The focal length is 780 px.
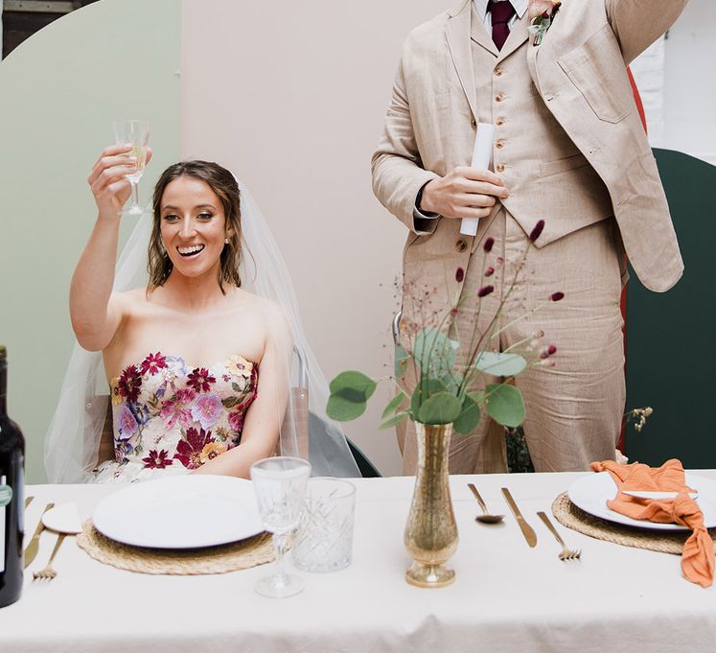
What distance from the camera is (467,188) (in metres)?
1.70

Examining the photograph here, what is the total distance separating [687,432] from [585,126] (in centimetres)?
159

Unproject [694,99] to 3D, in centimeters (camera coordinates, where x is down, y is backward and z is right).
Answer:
(-91, -313, 135)

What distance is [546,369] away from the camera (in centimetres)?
180

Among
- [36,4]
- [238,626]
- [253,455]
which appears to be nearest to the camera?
[238,626]

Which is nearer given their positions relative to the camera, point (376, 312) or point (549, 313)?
point (549, 313)

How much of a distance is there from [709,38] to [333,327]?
6.28 ft

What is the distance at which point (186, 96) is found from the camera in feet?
9.11

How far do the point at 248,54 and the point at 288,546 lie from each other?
2227mm

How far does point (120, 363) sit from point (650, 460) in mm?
1976

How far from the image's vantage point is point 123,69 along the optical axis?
267 centimetres

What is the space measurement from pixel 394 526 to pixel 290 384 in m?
0.87

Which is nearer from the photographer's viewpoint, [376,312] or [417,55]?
[417,55]

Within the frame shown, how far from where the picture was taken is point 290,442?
1.93 meters

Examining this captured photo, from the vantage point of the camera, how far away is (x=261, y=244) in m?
2.09

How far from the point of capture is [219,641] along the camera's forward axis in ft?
2.79

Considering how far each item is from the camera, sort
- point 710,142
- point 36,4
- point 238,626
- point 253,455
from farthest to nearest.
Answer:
1. point 710,142
2. point 36,4
3. point 253,455
4. point 238,626

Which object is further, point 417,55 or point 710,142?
point 710,142

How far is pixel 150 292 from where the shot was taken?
201 cm

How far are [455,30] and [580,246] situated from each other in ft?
1.98

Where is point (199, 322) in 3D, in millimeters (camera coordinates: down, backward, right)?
(-10, -1956, -397)

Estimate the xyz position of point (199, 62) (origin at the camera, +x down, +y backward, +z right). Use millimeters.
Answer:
(-939, -2778, -563)

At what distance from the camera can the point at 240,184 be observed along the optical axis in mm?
2061
